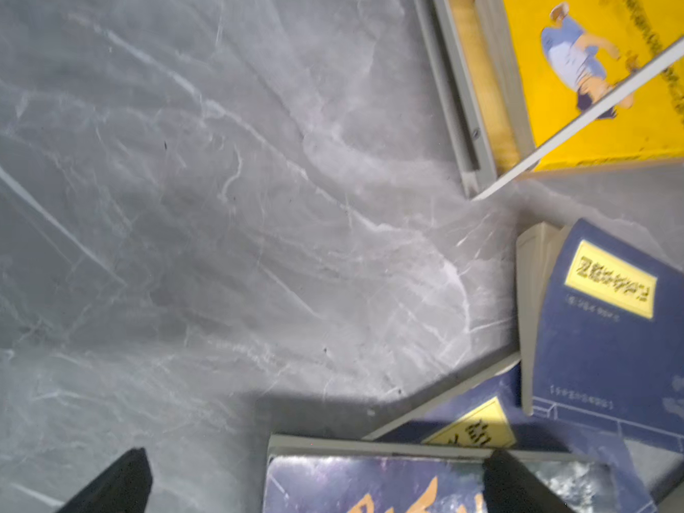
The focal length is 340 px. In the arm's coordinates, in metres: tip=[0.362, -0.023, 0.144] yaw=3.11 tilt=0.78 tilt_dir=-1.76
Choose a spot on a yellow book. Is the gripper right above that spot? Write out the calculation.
Yellow book: pixel (585, 28)
Where the gripper would land: (282, 426)
Error right in the image ≈ 0.222 m
Error up in the image ≈ 0.269 m
Image right, in the arm's axes = (cos(yaw), sin(yaw)) = (cos(3.11), sin(3.11)) = (-1.000, 0.032)
Image up, in the arm's axes = (-sin(yaw), cos(yaw)) = (-0.032, -1.000)
Move = error right × image right + error up × image up = 0.222 × (-1.000, 0.032) + 0.269 × (-0.032, -1.000) = (-0.231, -0.262) m
Target = tip + move = (0.362, -0.023) + (-0.231, -0.262) = (0.131, -0.285) m
Distance to move = √((-0.231)² + (-0.262)²) = 0.349 m
Lined up (within 0.02 m)? 0.349 ≥ 0.02, so no
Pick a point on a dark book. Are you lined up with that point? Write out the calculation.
Dark book: pixel (476, 416)
Where the gripper would land: (282, 426)
Error right in the image ≈ 0.129 m
Error up in the image ≈ 0.004 m
Image right, in the arm's axes = (cos(yaw), sin(yaw)) = (cos(3.11), sin(3.11)) = (-1.000, 0.032)
Image up, in the arm's axes = (-sin(yaw), cos(yaw)) = (-0.032, -1.000)
Move = error right × image right + error up × image up = 0.129 × (-1.000, 0.032) + 0.004 × (-0.032, -1.000) = (-0.129, 0.000) m
Target = tip + move = (0.362, -0.023) + (-0.129, 0.000) = (0.233, -0.023) m
Distance to move = √((-0.129)² + 0.000²) = 0.129 m
Lined up (within 0.02 m)? 0.129 ≥ 0.02, so no
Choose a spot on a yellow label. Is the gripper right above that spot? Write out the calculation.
Yellow label: pixel (602, 275)
Where the gripper would land: (282, 426)
Error right in the image ≈ 0.229 m
Error up in the image ≈ 0.094 m
Image right, in the arm's axes = (cos(yaw), sin(yaw)) = (cos(3.11), sin(3.11)) = (-1.000, 0.032)
Image up, in the arm's axes = (-sin(yaw), cos(yaw)) = (-0.032, -1.000)
Move = error right × image right + error up × image up = 0.229 × (-1.000, 0.032) + 0.094 × (-0.032, -1.000) = (-0.232, -0.087) m
Target = tip + move = (0.362, -0.023) + (-0.232, -0.087) = (0.130, -0.110) m
Distance to move = √((-0.232)² + (-0.087)²) = 0.248 m
Lined up (within 0.02 m)? 0.248 ≥ 0.02, so no
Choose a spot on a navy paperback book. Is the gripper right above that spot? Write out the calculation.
Navy paperback book: pixel (633, 369)
Where the gripper would land: (282, 426)
Error right in the image ≈ 0.255 m
Error up in the image ≈ 0.033 m
Image right, in the arm's axes = (cos(yaw), sin(yaw)) = (cos(3.11), sin(3.11)) = (-1.000, 0.032)
Image up, in the arm's axes = (-sin(yaw), cos(yaw)) = (-0.032, -1.000)
Move = error right × image right + error up × image up = 0.255 × (-1.000, 0.032) + 0.033 × (-0.032, -1.000) = (-0.256, -0.025) m
Target = tip + move = (0.362, -0.023) + (-0.256, -0.025) = (0.106, -0.048) m
Distance to move = √((-0.256)² + (-0.025)²) = 0.257 m
Lined up (within 0.02 m)? 0.257 ≥ 0.02, so no
